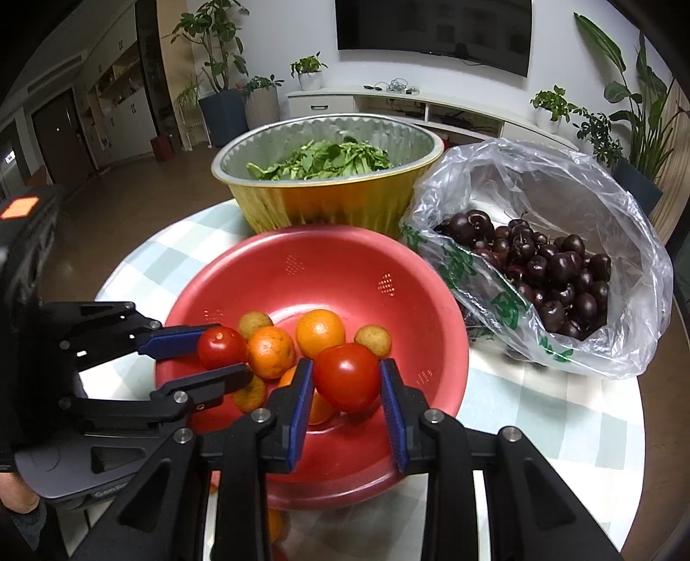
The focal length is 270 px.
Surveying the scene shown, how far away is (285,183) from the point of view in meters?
0.17

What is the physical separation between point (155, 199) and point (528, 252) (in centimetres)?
215.5

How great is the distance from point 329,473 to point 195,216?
0.38m

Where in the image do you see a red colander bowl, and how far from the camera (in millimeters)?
(328,268), 216 millimeters

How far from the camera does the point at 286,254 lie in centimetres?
21.0

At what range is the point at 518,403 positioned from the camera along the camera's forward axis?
6.46 inches

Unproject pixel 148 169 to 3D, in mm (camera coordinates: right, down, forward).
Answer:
(-2149, -1415, 2012)

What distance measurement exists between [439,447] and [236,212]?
0.36 metres

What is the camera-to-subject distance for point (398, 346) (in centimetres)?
19.1

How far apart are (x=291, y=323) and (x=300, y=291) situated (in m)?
0.03

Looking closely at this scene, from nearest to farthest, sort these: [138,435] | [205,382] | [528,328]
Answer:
[138,435] → [205,382] → [528,328]

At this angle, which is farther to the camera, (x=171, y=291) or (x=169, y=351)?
(x=171, y=291)

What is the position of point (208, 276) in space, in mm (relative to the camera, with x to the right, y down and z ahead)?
(-104, -17, 180)

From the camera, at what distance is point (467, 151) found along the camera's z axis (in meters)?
0.19

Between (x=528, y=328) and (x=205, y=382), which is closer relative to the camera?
(x=205, y=382)

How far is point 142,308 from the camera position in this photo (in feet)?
0.77

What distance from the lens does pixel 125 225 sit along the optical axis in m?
1.32

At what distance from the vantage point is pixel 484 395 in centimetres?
17.2
